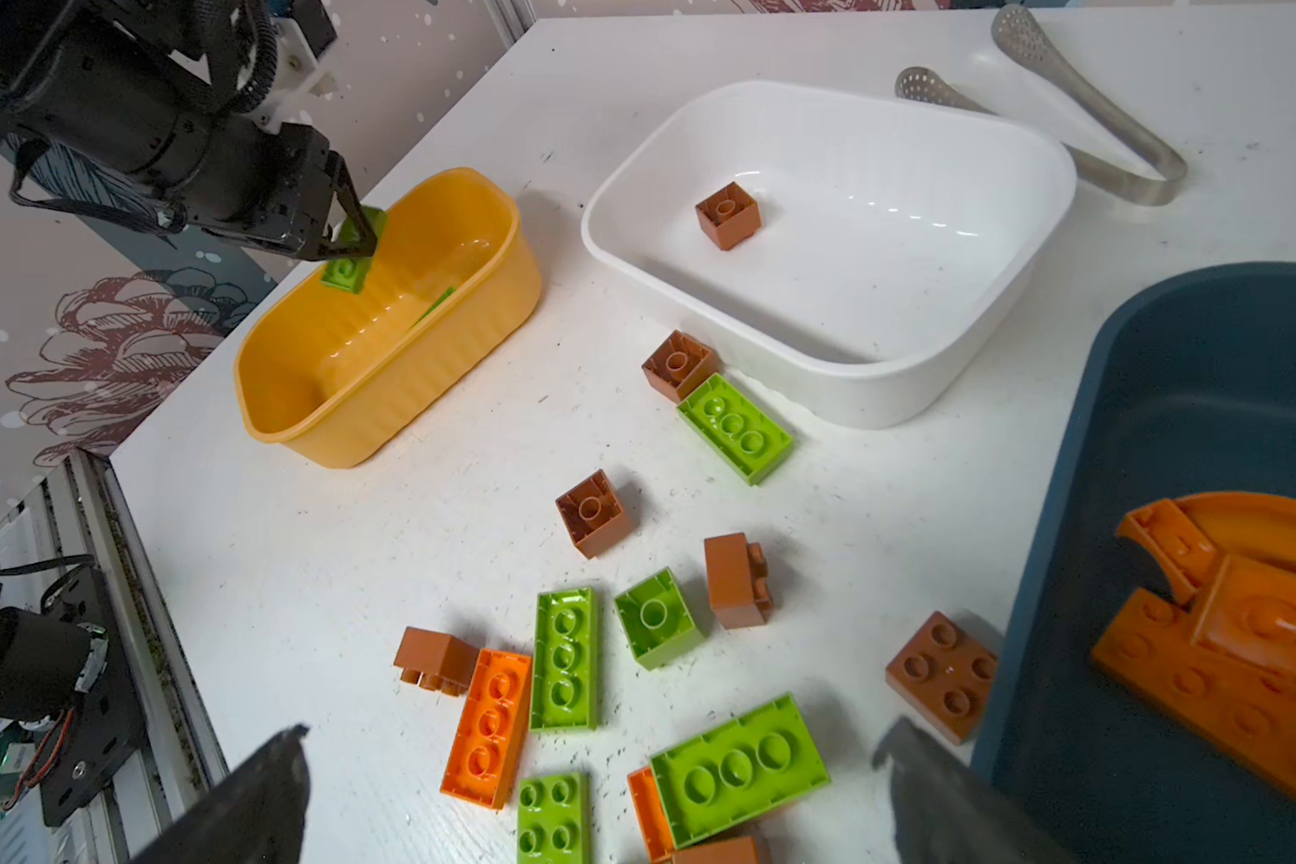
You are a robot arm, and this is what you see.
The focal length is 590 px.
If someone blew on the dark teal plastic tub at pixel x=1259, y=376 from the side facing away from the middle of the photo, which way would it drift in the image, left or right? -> Left
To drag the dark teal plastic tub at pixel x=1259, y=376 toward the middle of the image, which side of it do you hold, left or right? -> Left
